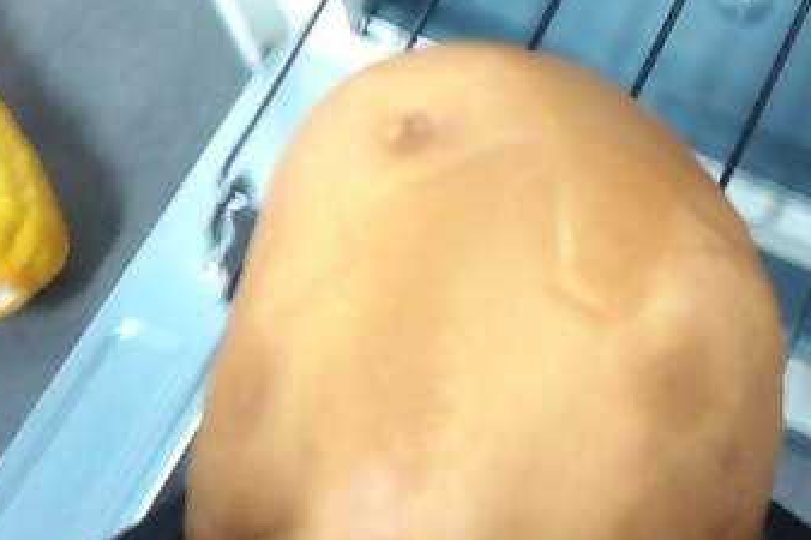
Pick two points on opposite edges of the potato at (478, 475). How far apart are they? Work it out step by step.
True size ≈ 5.2 cm
Endpoints: (206, 419), (758, 533)
Apparent size = √((758 - 206)² + (533 - 419)²) = 564 px
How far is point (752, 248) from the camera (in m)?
0.10
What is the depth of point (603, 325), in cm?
8.6
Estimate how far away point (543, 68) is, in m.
0.10
